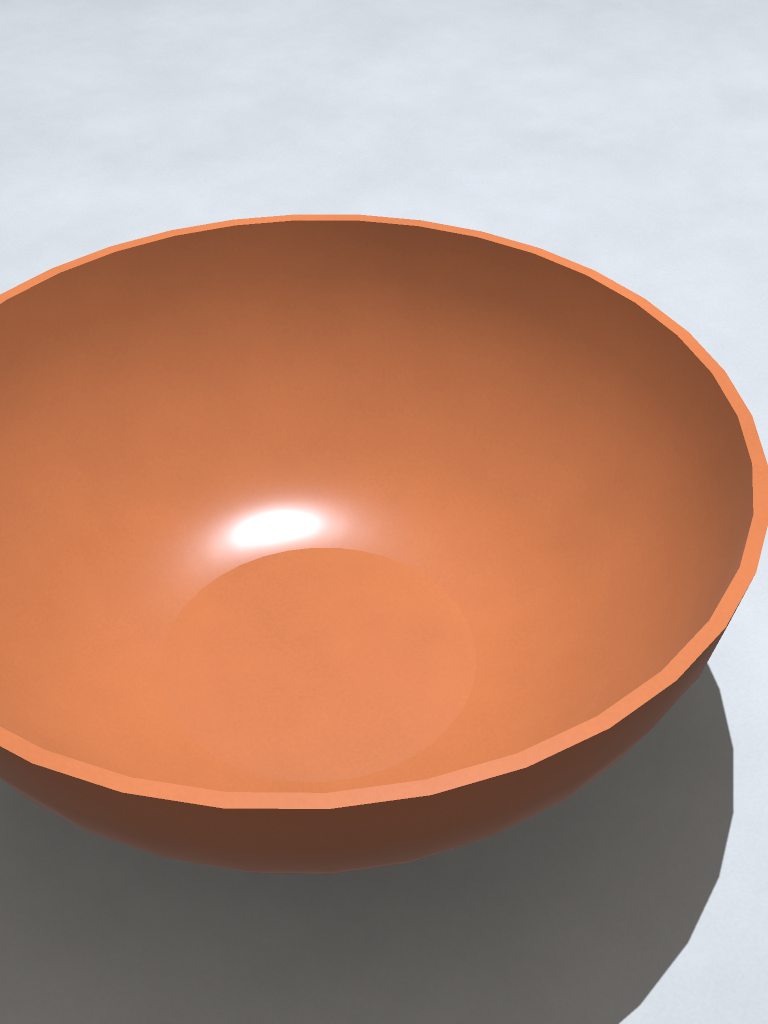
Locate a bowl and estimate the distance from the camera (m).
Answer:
[351, 536], 0.341 m

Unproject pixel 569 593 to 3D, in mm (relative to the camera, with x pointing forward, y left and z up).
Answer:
(313, -43, -19)

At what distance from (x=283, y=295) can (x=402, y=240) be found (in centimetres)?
3.4

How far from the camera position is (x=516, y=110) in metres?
0.54

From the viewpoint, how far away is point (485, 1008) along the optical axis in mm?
251

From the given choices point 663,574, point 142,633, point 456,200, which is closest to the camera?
point 663,574

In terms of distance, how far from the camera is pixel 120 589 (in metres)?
0.32

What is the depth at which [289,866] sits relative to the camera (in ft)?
0.73

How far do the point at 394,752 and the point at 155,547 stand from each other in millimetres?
84

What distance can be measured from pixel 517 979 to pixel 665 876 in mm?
39

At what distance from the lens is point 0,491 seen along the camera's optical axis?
30.9cm

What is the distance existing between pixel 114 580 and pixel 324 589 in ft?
0.17

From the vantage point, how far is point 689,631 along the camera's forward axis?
10.38 inches

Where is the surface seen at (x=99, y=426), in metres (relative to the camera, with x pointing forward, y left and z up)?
(0.332, 0.070, 0.021)

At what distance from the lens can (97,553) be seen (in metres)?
0.32

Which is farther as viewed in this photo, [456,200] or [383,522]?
[456,200]

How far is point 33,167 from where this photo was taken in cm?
50.2
